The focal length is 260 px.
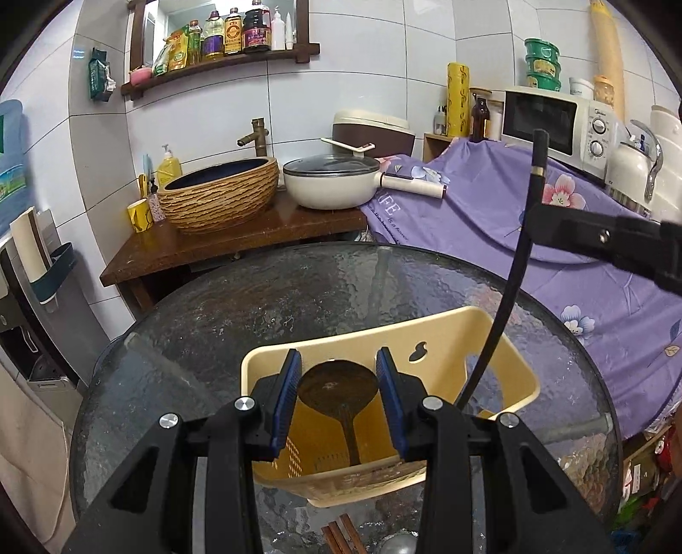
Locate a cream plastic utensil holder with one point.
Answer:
(503, 341)

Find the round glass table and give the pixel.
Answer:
(299, 298)

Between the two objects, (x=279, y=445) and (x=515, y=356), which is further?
(x=515, y=356)

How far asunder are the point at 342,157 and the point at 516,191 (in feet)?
1.862

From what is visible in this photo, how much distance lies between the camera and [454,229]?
0.663 m

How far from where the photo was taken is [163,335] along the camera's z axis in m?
0.348

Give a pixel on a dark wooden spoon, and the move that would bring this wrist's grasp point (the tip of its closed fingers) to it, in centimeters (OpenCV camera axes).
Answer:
(339,388), offset (0.0, 1.8, -0.1)

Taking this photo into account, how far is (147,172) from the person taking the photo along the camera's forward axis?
74.8 cm

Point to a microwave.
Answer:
[554,124]

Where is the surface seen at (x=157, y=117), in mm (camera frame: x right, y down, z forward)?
(-715, -666, 668)

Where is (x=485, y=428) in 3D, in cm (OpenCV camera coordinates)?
(4.7, 4.6, 6.6)

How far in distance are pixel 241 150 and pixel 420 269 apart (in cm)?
84.7

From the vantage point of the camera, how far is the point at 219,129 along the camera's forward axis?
80.1cm

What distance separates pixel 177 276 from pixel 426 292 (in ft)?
2.577

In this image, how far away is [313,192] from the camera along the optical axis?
0.655 metres

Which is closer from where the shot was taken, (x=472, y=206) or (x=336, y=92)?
(x=472, y=206)

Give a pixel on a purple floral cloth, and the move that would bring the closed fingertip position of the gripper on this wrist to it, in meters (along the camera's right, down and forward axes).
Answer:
(547, 284), offset (0.534, -0.042, 0.386)

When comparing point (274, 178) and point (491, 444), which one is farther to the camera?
point (274, 178)

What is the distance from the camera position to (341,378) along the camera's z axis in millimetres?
132

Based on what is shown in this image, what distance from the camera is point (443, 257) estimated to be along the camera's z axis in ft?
1.667

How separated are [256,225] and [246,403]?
65.0 centimetres

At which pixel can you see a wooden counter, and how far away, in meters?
(239, 239), 0.614 meters

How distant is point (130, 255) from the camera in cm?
60.0
